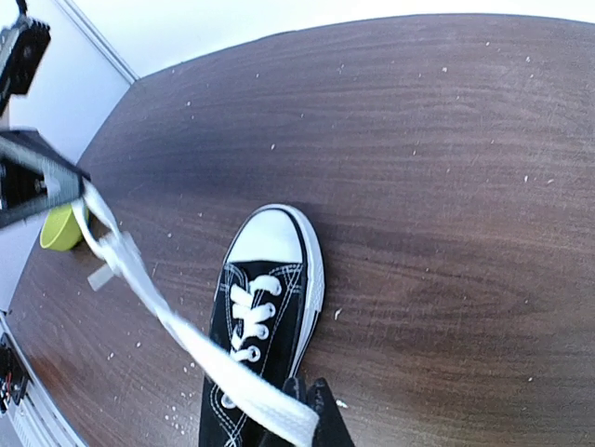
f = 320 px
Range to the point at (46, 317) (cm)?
roughly 39.0 centimeters
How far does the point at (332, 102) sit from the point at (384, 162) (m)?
roughly 0.117 meters
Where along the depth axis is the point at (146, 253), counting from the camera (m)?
roughly 0.352 meters
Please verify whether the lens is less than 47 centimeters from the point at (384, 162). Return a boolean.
true
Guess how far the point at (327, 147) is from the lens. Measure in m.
roughly 0.322 meters
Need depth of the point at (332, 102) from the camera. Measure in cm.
roughly 35.5 centimeters
